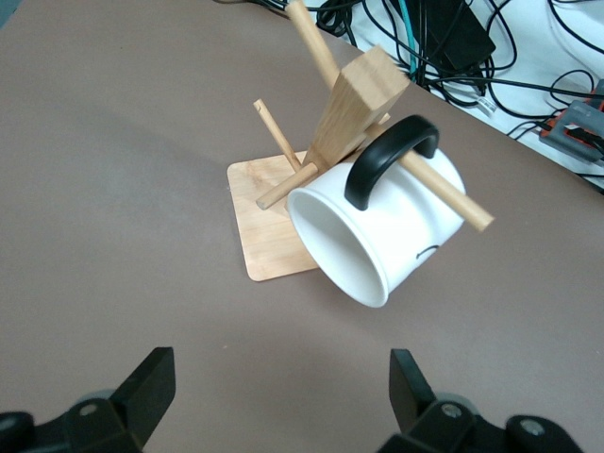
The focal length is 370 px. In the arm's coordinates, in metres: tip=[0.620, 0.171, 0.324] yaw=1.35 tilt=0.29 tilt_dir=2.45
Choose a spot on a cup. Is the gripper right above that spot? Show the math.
Cup: pixel (382, 231)
Going straight down, the gripper lands at: (265, 320)
Offset right in the image ≈ 0.059 m
Offset up in the image ≈ 0.067 m
Image right, in the arm's axes = (cos(yaw), sin(yaw)) = (cos(1.35), sin(1.35)) = (0.219, 0.976)
Image up, in the arm's axes = (-sin(yaw), cos(yaw)) = (-0.976, 0.219)
Move = offset right · image right + offset up · image up = 0.059 · (0.219, 0.976) + 0.067 · (-0.976, 0.219) = (-0.052, 0.072) m
Target = tip + move = (0.620, 0.171) + (-0.052, 0.072) = (0.568, 0.243) m
Distance to move = √((-0.052)² + 0.072²) = 0.089 m
Lined up (within 0.02 m)? 0.089 ≥ 0.02, so no
